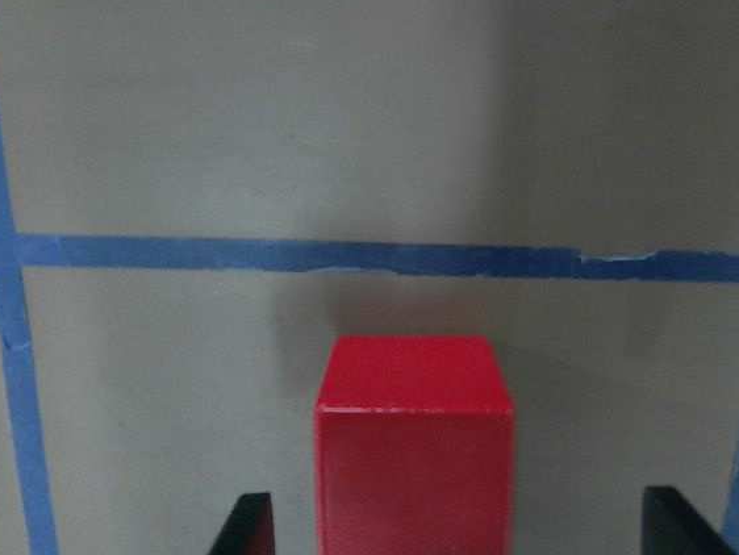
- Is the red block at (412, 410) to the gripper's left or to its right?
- Left.
